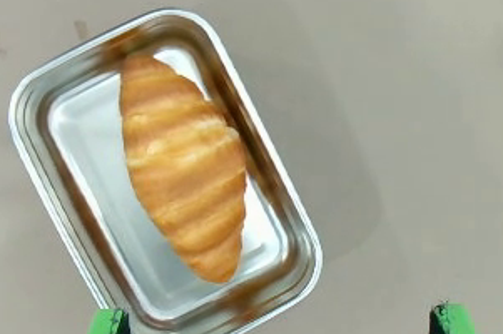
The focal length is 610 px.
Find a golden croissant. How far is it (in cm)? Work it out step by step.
Position in the image: (184, 152)
Edges: (175, 74), (199, 276)
Size in pixels = sqrt((199 - 175)^2 + (276 - 74)^2) = 203 px
Real size: about 12.2 cm
Depth = focal length * real size / size in pixels = 610 * 12.2 / 203 = 36.7 cm
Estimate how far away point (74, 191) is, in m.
0.372
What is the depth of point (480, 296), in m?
0.413
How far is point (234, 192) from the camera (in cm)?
35.2
